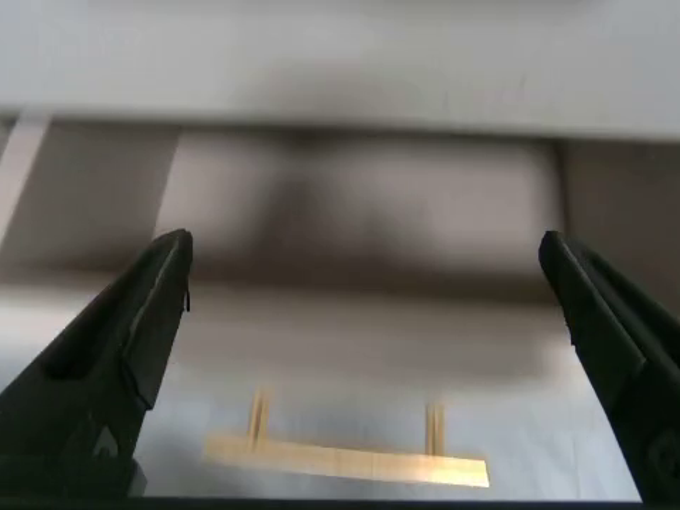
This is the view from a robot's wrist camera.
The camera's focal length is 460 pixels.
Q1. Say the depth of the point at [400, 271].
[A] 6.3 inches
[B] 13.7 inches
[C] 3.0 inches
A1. B

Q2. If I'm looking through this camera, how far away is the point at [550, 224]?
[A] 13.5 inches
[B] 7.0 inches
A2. A

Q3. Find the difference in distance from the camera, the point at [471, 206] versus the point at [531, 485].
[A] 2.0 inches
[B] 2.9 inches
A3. A

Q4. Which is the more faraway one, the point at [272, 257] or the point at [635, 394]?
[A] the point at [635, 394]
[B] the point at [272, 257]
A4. B

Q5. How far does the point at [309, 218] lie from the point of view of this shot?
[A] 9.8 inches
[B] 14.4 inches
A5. B

